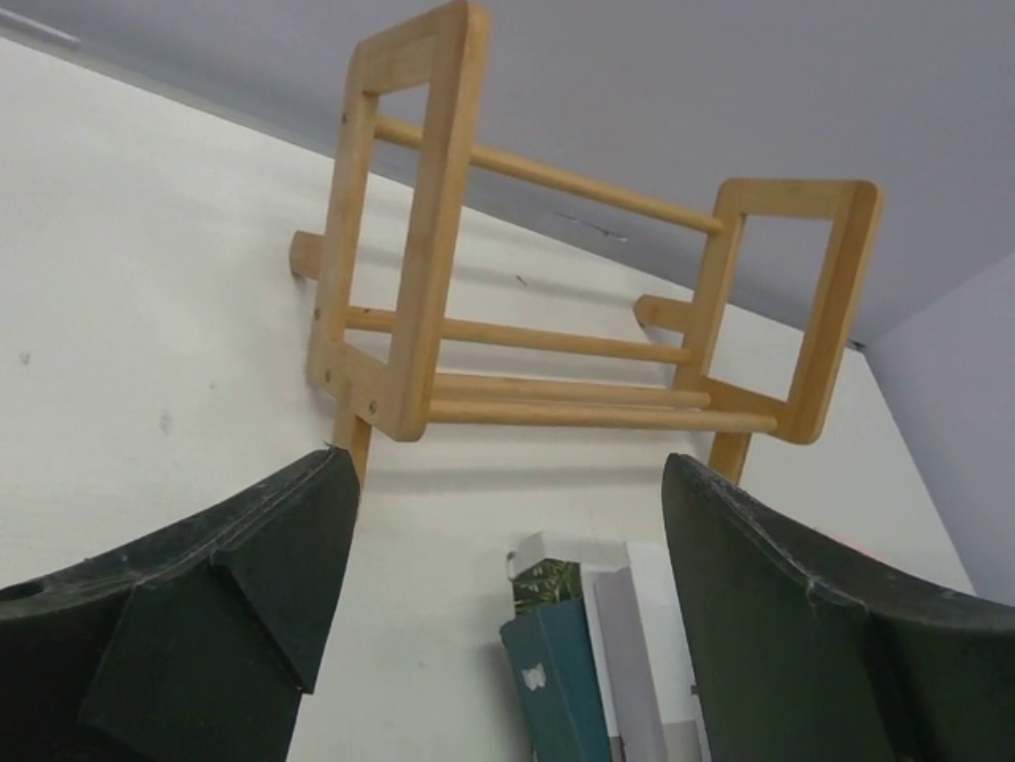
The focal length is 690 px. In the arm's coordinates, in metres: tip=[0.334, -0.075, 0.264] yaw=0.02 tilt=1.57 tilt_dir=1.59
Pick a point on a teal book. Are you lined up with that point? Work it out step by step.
Teal book: at (544, 638)
Going straight down, the gripper lands at: (232, 714)
Offset right in the image ≈ 0.128 m
Offset up in the image ≈ 0.039 m
Image right, in the arm's axes = (cos(yaw), sin(yaw)) = (cos(0.02), sin(0.02)) = (1.000, 0.020)
Image up, in the arm's axes = (-sin(yaw), cos(yaw)) = (-0.020, 1.000)
Move = offset right × image right + offset up × image up = 0.128 × (1.000, 0.020) + 0.039 × (-0.020, 1.000) = (0.127, 0.042) m
Goal = tip + move = (0.334, -0.075) + (0.127, 0.042) = (0.461, -0.033) m
Distance to move = √(0.127² + 0.042²) = 0.134 m
Lined up (within 0.02 m)? 0.134 ≥ 0.02, so no
